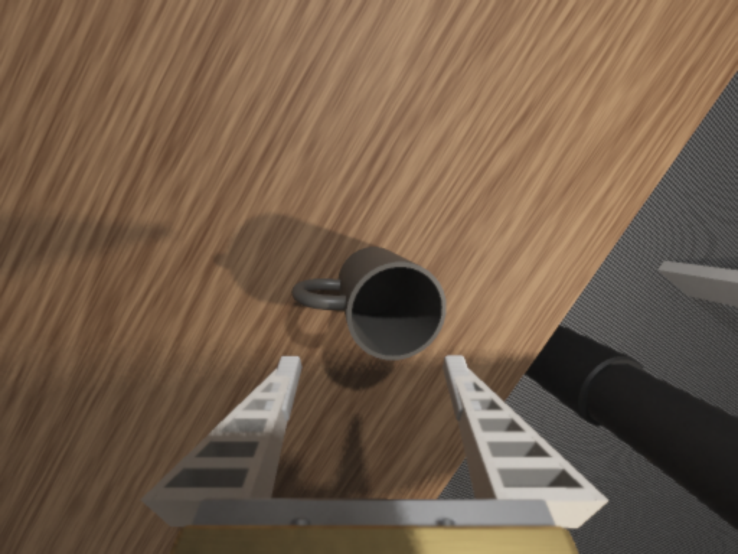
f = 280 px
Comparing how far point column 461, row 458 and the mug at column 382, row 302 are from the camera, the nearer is the mug at column 382, row 302.
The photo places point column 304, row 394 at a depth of 27.8 cm.
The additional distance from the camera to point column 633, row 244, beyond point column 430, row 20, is 80.7 cm.
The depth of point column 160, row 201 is 22.3 cm.
